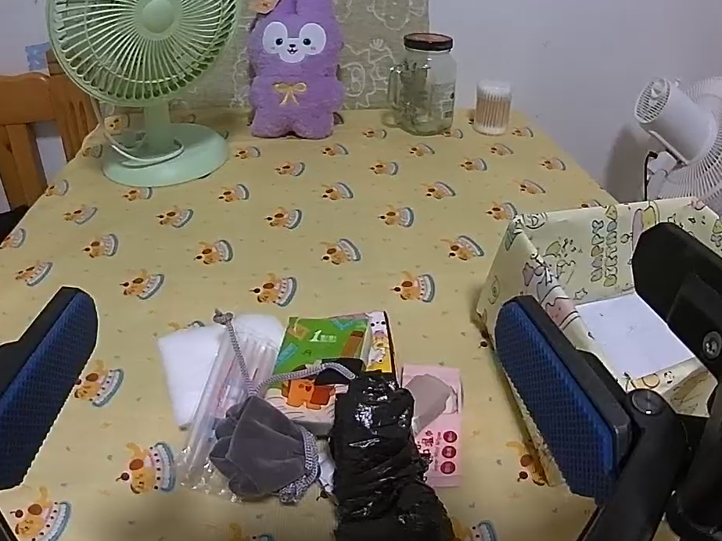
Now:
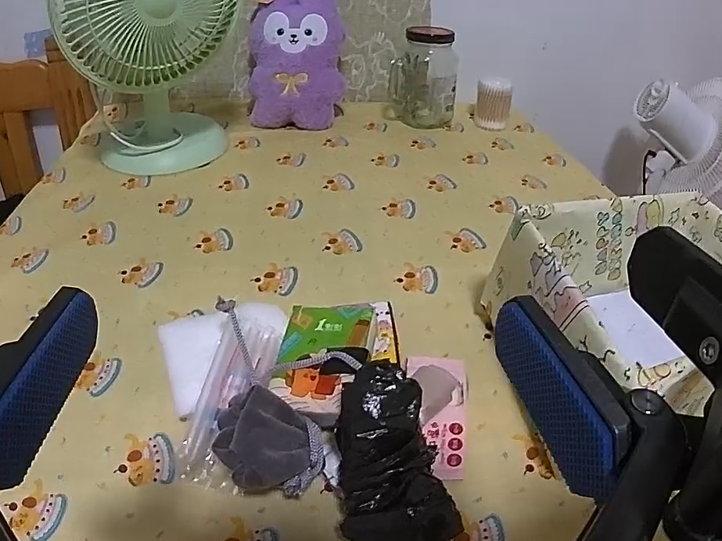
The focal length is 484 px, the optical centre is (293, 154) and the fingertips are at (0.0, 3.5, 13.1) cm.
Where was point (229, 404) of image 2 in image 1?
[226, 414]
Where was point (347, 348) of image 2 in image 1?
[342, 359]
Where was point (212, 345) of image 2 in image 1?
[210, 357]
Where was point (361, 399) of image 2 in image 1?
[354, 410]
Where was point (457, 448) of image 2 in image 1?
[451, 456]
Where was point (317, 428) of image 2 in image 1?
[313, 436]
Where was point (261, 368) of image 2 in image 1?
[258, 379]
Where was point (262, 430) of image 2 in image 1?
[257, 440]
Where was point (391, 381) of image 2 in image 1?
[383, 392]
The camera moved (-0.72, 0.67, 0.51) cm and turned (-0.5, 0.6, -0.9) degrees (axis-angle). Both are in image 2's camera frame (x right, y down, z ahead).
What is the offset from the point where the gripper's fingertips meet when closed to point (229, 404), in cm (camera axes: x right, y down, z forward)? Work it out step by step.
Same point in image 1: (226, 414)
Lens distortion: too large to triangulate
Estimated depth ≈ 22.7 cm
Right of the camera ≈ -3.3 cm
Down from the camera ≈ 13.1 cm
Offset = (right, down, depth) − fingertips = (-3.3, 13.1, 22.7) − (0.0, 3.5, 13.1) = (-3.3, 9.6, 9.6) cm
If I closed now, would that point be between the fingertips? no
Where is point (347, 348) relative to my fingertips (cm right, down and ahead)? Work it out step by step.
Same point in image 1: (342, 359)
Lens distortion: too large to triangulate
Estimated depth ≈ 25.3 cm
Right of the camera ≈ 3.0 cm
Down from the camera ≈ 10.8 cm
Offset = (right, down, depth) − fingertips = (3.0, 10.8, 25.3) − (0.0, 3.5, 13.1) = (3.0, 7.3, 12.2) cm
If I closed now, would that point be between the fingertips? no
